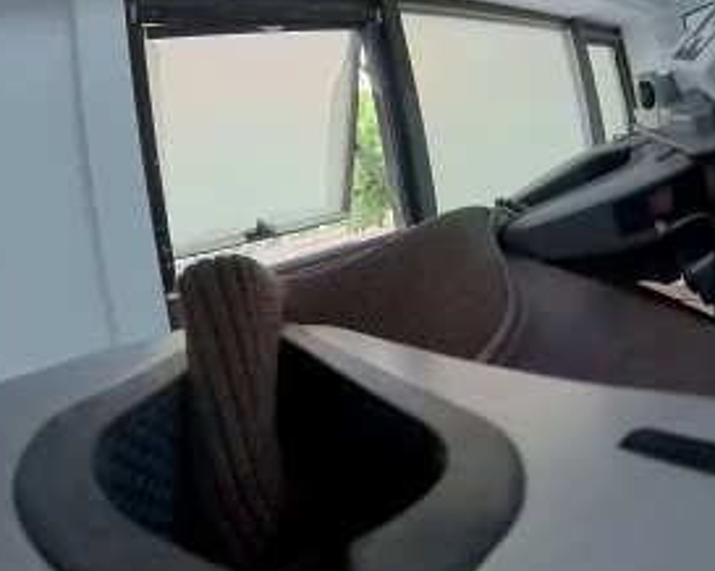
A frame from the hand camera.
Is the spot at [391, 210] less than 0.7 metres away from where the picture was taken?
Nope
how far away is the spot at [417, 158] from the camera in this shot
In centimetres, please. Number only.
133.6
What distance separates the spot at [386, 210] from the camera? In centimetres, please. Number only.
150.4
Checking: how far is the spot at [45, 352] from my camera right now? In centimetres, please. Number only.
57.7
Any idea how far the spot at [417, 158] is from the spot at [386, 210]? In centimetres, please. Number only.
24.8
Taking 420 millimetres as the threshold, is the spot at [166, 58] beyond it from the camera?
Yep
